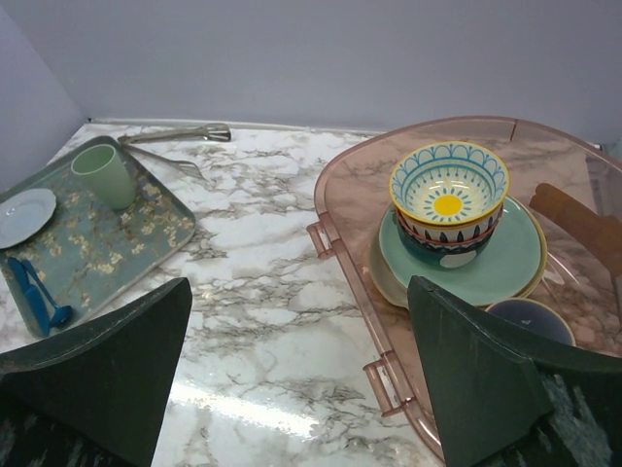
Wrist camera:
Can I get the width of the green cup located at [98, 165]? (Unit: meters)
0.073 m
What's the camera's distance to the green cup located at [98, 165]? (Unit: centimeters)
69.7 cm
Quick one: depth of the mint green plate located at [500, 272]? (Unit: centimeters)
45.7 cm
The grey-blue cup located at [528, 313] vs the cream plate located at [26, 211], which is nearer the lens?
the grey-blue cup
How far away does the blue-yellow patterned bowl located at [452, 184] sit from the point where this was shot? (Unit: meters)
0.455 m
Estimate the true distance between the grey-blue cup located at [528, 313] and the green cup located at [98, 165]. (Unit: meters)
0.721 m
